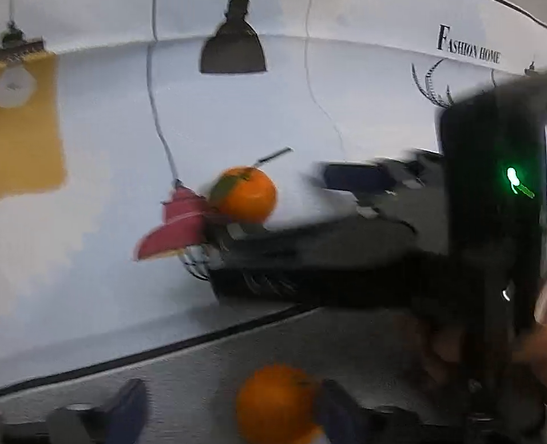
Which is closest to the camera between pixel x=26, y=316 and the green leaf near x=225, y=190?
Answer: Pixel x=26, y=316
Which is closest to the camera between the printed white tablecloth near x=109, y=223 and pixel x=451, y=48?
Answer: The printed white tablecloth near x=109, y=223
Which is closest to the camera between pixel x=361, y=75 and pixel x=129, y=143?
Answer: Pixel x=129, y=143
